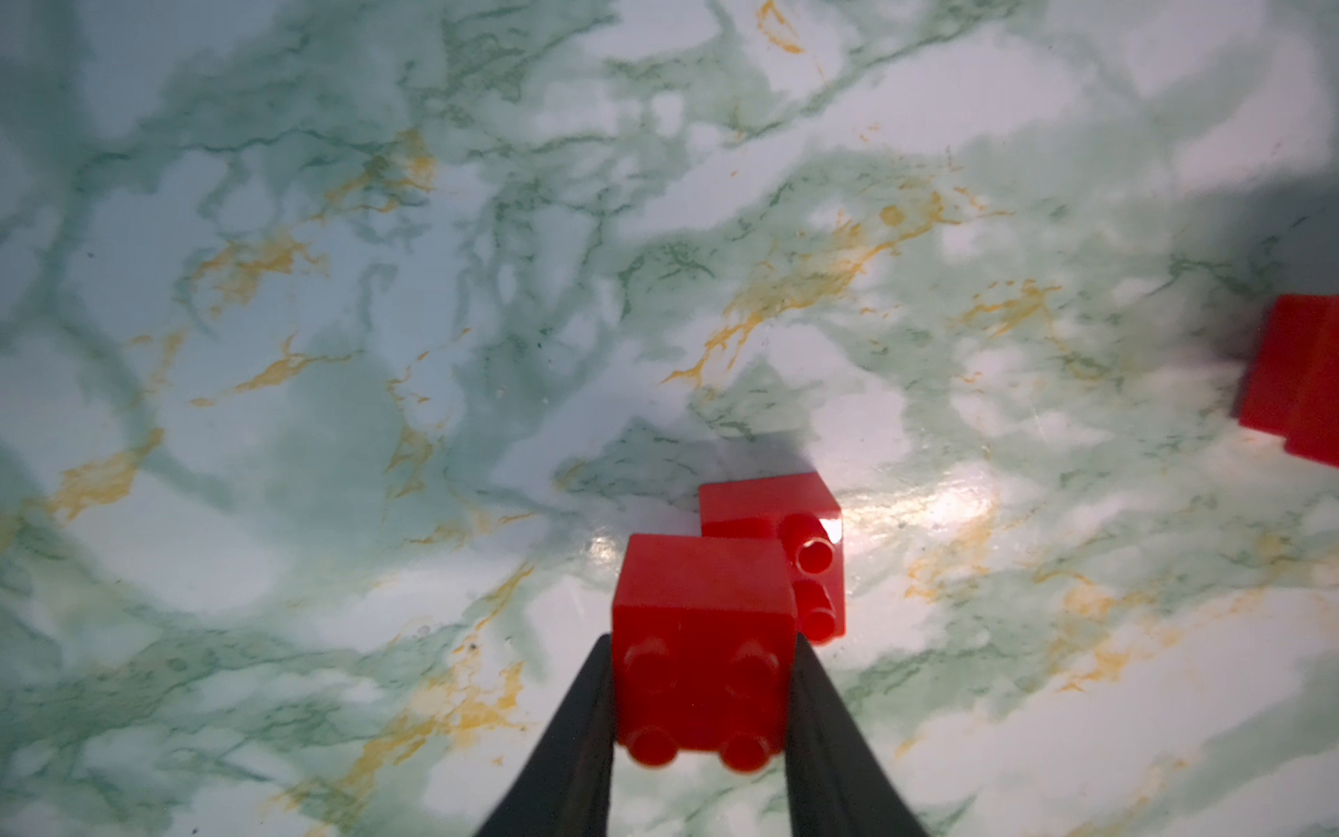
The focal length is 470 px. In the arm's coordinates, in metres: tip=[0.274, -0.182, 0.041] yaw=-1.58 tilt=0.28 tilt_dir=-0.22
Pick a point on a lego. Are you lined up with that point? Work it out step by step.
Lego: pixel (704, 600)
Where the gripper would land: (691, 658)
Error right in the image ≈ 0.002 m
Error up in the image ≈ 0.018 m
Image right, in the arm's axes = (cos(yaw), sin(yaw)) = (cos(-1.58), sin(-1.58)) = (-0.009, -1.000)
Image up, in the arm's axes = (-sin(yaw), cos(yaw)) = (1.000, -0.009)
Move = error right × image right + error up × image up = 0.002 × (-0.009, -1.000) + 0.018 × (1.000, -0.009) = (0.018, -0.002) m
New position = tip + move = (0.274, -0.182) + (0.018, -0.002) = (0.292, -0.184) m
Length of the move = √(0.018² + (-0.002)²) = 0.018 m
Lined up (within 0.02 m)? 0.018 < 0.02, so yes
